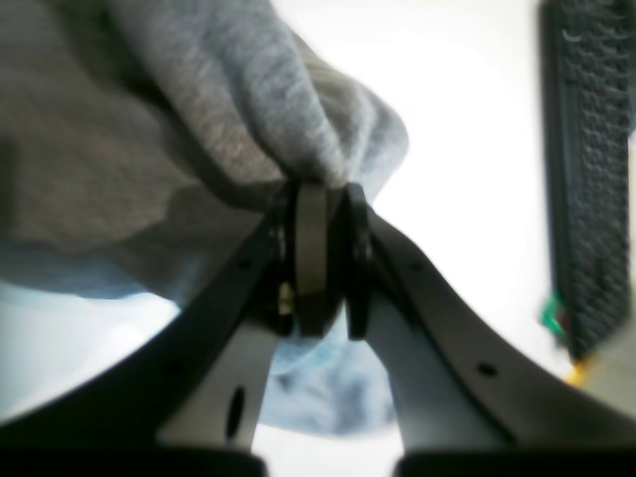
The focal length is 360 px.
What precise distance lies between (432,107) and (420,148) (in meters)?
0.03

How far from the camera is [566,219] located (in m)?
0.39

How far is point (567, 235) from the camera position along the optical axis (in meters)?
0.39

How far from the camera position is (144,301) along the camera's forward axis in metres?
0.21

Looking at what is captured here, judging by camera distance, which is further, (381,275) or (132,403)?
(381,275)

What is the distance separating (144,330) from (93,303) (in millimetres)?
30

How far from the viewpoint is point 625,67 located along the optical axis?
376mm

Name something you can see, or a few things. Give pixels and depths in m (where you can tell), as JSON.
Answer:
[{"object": "table", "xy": [467, 166], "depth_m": 0.325}, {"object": "t-shirt", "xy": [235, 100]}, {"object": "keyboard", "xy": [593, 186], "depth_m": 0.387}]

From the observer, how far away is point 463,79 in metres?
0.30

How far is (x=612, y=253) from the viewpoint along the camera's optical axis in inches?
17.08

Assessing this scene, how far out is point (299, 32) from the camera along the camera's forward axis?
232mm

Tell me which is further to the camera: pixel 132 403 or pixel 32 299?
pixel 32 299

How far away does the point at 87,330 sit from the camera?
0.20m

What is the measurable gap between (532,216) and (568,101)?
0.12 meters

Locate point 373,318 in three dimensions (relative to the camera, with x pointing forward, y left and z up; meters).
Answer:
(0.091, -0.014, -0.020)

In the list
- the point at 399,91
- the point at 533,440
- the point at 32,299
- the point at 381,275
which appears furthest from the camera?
the point at 399,91

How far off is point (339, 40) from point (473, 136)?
15.1 cm

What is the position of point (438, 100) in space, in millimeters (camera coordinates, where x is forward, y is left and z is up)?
(294, -99, 113)
